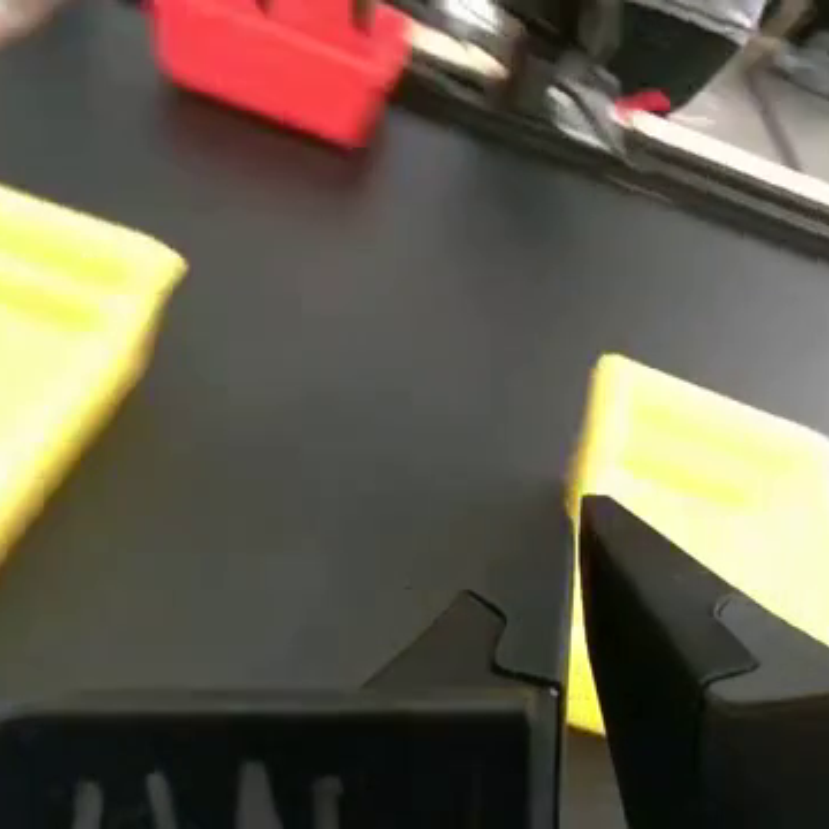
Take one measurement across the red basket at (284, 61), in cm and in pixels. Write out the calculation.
Real span ≈ 15.3 cm
Edges: (169, 73), (397, 73)
Span in pixels = 397 − 169 = 228 px
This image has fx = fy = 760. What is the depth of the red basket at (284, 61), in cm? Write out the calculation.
Depth = focal length × real span / span in pixels = 760 × 15.3 / 228 = 51.0 cm
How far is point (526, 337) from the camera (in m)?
0.432
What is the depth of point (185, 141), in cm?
45.3
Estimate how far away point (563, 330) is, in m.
0.447
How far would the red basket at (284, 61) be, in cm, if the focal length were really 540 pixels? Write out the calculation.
Depth = focal length × real span / span in pixels = 540 × 15.3 / 228 = 36.2 cm
